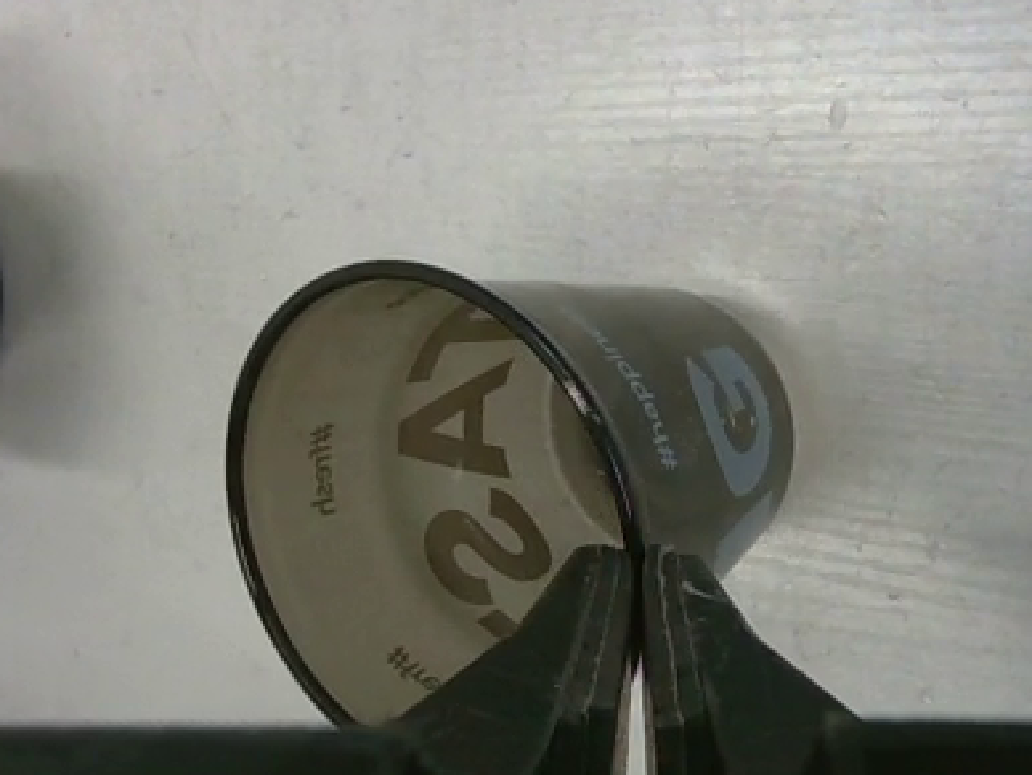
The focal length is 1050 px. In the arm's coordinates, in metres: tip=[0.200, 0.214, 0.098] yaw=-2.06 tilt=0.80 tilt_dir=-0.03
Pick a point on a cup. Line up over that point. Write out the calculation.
Cup: at (441, 431)
Spot straight below the gripper: (675, 501)
Offset right in the picture ≈ -0.063 m
Offset up in the picture ≈ 0.002 m
Picture right, in the arm's axes = (cos(yaw), sin(yaw)) = (cos(-2.06), sin(-2.06)) = (-0.470, -0.883)
Picture up, in the arm's axes = (-sin(yaw), cos(yaw)) = (0.883, -0.470)
Move = offset right × picture right + offset up × picture up = -0.063 × (-0.470, -0.883) + 0.002 × (0.883, -0.470) = (0.031, 0.055) m
Goal = tip + move = (0.200, 0.214) + (0.031, 0.055) = (0.231, 0.269) m
Length of the move = √(0.031² + 0.055²) = 0.063 m
Lined up to begin with (within 0.02 m)? 0.063 ≥ 0.02, so no
